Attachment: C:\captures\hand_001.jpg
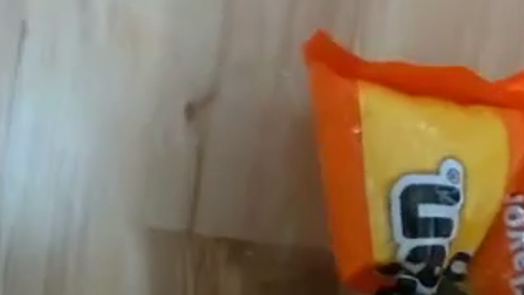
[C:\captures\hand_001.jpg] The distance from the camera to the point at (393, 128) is 0.092 m.
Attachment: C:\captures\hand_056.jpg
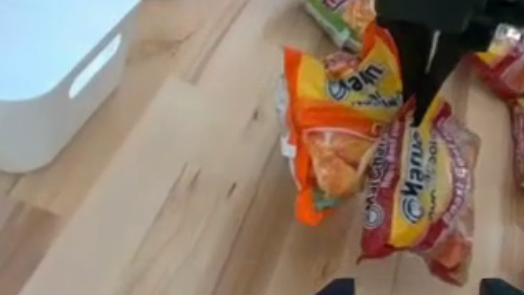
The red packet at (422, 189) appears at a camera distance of 0.333 m.
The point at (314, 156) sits 0.346 m from the camera.
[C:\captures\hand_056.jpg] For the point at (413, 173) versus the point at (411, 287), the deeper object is the point at (411, 287).
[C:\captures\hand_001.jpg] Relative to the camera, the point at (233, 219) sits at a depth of 0.111 m.
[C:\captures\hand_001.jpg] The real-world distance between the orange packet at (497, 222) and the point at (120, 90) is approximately 0.075 m.
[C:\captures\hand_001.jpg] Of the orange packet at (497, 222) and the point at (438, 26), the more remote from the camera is the point at (438, 26).
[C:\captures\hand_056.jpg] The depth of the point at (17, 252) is 0.339 m.
